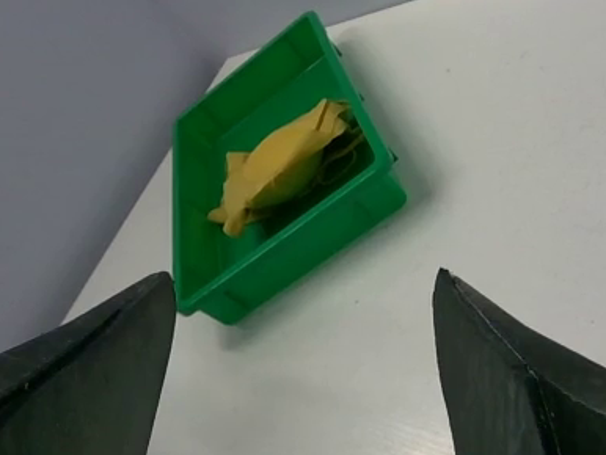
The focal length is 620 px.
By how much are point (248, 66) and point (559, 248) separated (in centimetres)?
51.1

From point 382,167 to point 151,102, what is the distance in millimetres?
599

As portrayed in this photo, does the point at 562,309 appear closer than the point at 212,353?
Yes

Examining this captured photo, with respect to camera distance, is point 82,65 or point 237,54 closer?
point 82,65

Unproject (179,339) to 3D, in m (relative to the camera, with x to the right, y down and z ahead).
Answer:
(-0.129, 0.117, 0.656)

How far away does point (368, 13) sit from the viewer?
81.4 cm

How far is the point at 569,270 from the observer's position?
412 millimetres

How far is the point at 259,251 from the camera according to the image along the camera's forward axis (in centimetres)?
54.4

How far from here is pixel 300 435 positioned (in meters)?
0.479

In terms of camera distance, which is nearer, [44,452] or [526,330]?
[44,452]

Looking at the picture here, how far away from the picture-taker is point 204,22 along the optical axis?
0.990 m

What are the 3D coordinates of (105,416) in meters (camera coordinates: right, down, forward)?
(-0.033, 0.031, 0.105)

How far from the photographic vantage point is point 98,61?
0.934 meters

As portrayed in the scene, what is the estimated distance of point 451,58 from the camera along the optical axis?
0.635 metres

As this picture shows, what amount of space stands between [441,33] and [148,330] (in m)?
0.624

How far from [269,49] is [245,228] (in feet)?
0.852

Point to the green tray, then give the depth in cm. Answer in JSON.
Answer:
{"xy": [193, 140], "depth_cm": 83.3}

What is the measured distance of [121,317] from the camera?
0.113m
